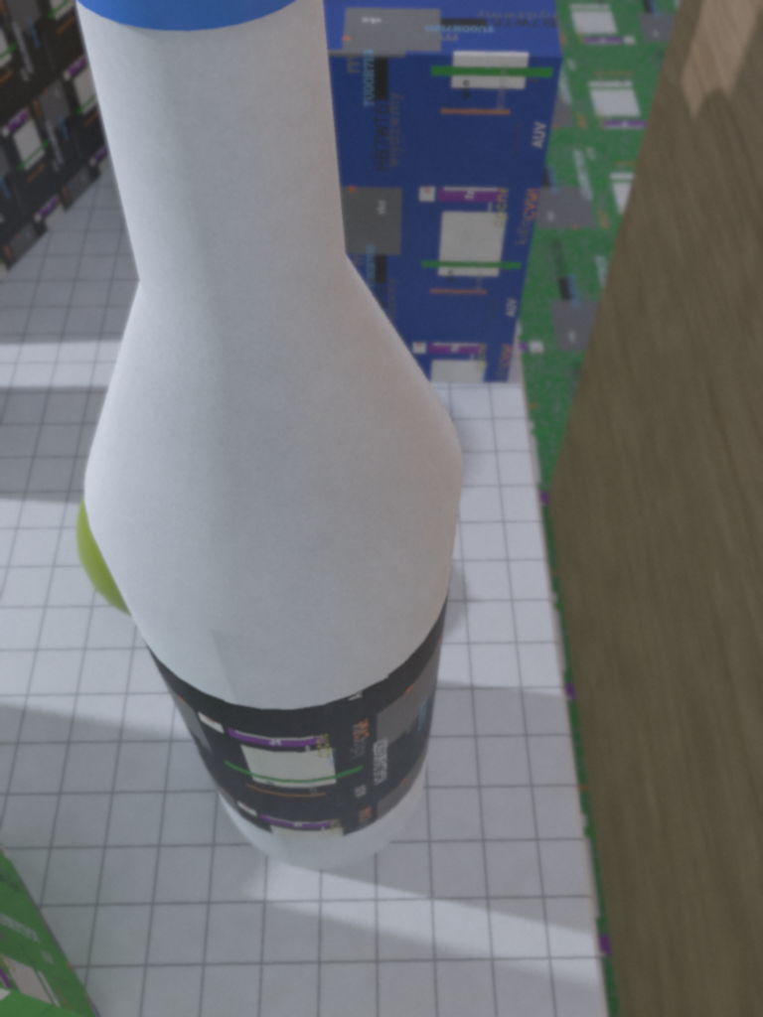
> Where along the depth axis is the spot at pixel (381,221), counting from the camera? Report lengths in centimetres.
Somewhere near 36.7 cm.
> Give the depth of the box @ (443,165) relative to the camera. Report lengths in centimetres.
About 34.4 cm from the camera.
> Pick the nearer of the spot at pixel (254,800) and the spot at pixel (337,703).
That's the spot at pixel (337,703).
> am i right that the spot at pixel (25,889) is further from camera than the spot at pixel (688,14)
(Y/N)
N
